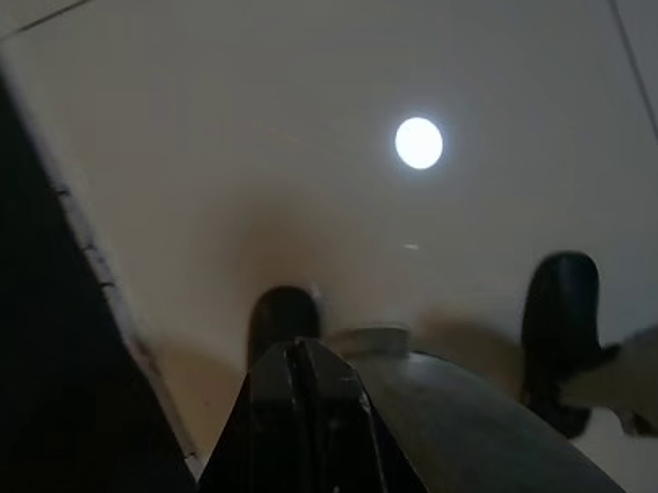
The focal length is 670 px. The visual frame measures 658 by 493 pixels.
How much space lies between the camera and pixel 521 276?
26.45 inches

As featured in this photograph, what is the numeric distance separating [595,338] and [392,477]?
2.005 feet

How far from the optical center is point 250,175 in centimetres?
61.4

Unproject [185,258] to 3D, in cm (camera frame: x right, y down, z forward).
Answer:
(-13.1, 1.2, 60.0)

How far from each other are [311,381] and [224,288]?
0.53 meters

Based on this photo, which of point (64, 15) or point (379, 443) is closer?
point (379, 443)

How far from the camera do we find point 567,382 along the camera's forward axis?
0.61m

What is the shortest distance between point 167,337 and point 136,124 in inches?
7.61

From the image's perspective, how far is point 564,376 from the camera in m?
0.62

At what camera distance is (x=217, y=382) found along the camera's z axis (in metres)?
0.61

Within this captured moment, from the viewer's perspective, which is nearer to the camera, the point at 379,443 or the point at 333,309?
the point at 379,443

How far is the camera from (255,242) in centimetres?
61.5

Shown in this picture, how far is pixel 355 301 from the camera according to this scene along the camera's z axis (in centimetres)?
63.6

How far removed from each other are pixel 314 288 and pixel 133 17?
29.2 cm

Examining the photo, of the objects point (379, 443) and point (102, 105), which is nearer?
point (379, 443)

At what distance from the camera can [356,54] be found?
63.6cm

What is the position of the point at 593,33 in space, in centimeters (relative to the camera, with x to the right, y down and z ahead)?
(25.0, -20.1, 68.2)

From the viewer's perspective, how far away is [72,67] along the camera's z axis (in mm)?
580

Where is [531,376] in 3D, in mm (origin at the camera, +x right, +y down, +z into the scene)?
(192, 125, 652)

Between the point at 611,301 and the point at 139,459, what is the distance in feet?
1.59

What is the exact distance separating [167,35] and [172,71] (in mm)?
32
